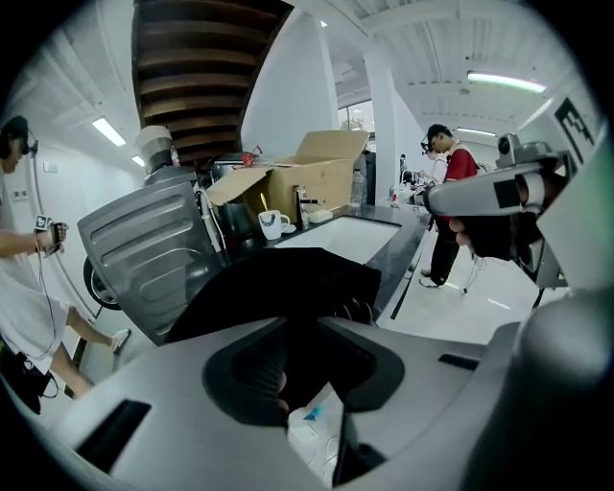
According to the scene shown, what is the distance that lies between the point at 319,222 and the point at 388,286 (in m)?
0.447

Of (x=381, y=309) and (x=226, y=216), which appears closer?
(x=381, y=309)

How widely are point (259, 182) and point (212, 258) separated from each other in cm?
40.6

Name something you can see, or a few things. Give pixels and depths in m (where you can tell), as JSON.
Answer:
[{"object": "black bag", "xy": [287, 285]}, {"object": "grey ribbed panel", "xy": [144, 248]}, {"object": "cardboard box", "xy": [310, 176], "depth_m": 0.632}]

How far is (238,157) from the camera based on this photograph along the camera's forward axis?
3.947ft

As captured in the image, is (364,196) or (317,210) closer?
(317,210)

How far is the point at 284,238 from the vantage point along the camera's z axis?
0.533 meters

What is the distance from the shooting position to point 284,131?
1.295 m

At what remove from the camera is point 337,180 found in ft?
2.483

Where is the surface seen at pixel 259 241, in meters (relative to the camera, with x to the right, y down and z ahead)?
(-0.172, -0.013, 0.521)

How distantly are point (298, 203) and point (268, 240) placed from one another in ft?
0.709

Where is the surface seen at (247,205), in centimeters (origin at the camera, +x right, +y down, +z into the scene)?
(-37.8, -25.4, 89.1)

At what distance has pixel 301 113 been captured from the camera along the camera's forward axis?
1052 millimetres

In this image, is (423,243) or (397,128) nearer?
(423,243)

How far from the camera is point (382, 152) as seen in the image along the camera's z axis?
1.443 m

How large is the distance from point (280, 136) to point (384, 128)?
1.194m

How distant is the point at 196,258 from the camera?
0.528 m

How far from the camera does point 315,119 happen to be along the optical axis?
0.998 meters
